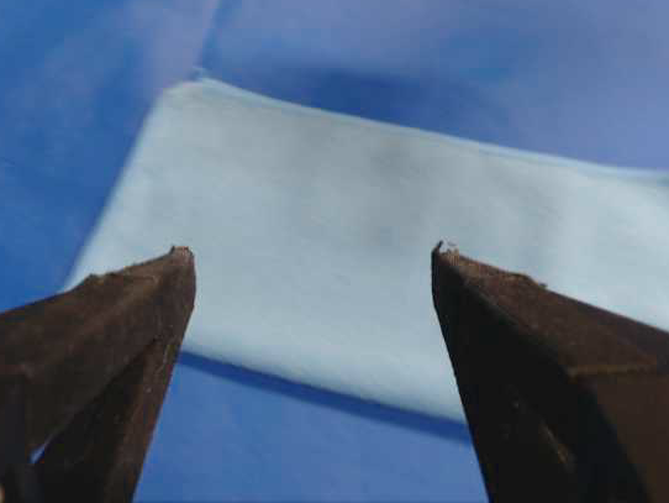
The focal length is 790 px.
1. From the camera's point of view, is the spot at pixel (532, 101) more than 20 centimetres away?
yes
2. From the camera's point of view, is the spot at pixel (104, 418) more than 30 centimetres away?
no
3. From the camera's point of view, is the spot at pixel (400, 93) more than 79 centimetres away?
no
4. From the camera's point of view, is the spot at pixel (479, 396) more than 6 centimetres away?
yes
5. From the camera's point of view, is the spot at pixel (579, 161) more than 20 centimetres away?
yes
